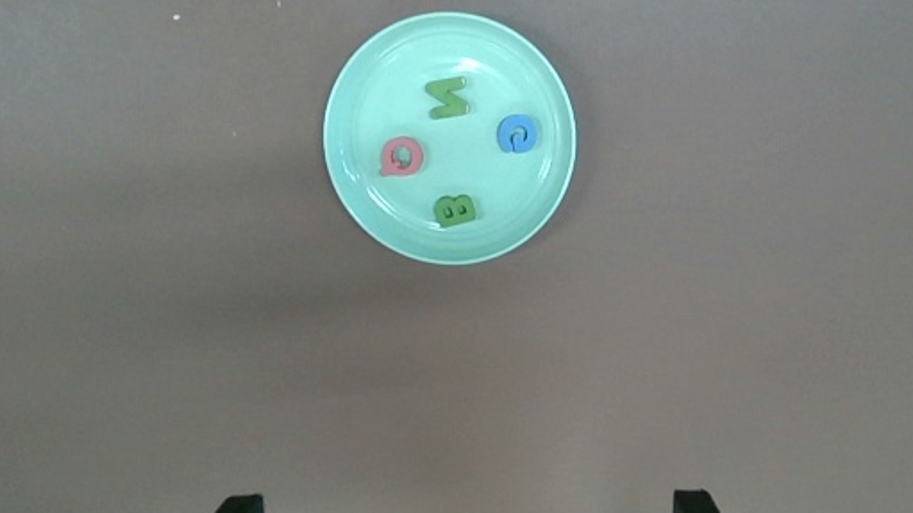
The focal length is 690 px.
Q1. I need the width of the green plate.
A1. approximately 196 mm

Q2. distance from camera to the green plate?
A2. approximately 555 mm

